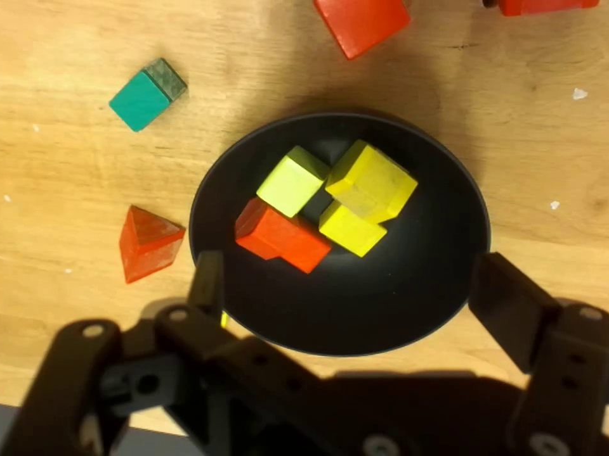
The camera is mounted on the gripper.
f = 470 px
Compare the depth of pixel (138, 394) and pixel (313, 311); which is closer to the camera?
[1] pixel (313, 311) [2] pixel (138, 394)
2
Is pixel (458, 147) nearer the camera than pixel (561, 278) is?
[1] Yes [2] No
1
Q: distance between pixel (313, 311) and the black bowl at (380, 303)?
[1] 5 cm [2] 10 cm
1
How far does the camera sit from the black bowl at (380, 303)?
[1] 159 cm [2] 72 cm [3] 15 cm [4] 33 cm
4
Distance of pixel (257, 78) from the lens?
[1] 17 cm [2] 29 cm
2
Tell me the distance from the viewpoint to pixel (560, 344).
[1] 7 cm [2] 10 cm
2
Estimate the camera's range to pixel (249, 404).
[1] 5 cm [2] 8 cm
2
